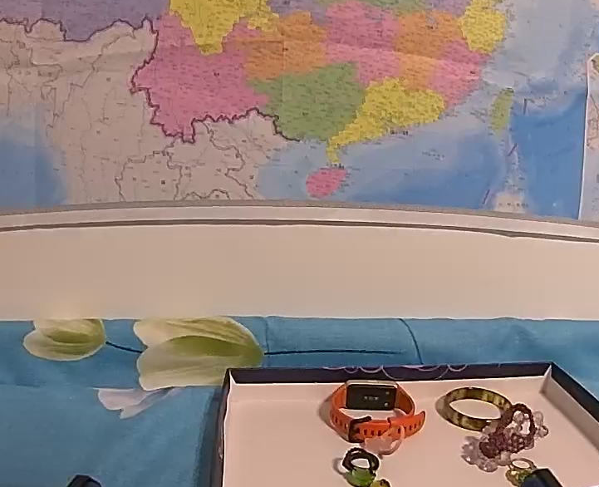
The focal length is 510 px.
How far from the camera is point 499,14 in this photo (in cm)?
45.4

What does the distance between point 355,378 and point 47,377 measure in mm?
302

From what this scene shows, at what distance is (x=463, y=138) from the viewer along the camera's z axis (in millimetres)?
476

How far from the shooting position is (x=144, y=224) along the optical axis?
0.473 meters

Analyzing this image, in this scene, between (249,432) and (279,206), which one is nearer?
(249,432)

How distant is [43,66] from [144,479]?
1.285 ft

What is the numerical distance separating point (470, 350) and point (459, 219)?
13.0cm

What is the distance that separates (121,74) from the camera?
1.470 ft

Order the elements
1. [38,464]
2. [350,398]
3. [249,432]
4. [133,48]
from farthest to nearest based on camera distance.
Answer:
[133,48] > [350,398] > [249,432] > [38,464]

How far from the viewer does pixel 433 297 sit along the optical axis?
501 mm

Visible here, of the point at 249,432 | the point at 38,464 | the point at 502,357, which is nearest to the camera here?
the point at 38,464

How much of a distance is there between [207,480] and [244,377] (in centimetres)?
11.4

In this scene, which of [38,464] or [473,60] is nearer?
[38,464]

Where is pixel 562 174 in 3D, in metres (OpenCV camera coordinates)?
(0.275, -0.082, 0.488)

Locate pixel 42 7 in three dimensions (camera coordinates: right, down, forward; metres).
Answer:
(-0.253, -0.248, 0.430)

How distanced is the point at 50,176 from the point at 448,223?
15.47 inches

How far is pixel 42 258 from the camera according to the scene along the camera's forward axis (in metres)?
0.471

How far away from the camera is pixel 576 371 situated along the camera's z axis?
48.6 centimetres

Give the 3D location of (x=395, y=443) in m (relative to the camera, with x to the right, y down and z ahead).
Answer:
(0.069, 0.142, 0.344)

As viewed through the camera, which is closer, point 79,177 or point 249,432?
point 249,432

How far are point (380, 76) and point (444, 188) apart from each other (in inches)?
4.89

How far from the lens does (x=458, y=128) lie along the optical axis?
0.474m

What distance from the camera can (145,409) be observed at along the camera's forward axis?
0.383m
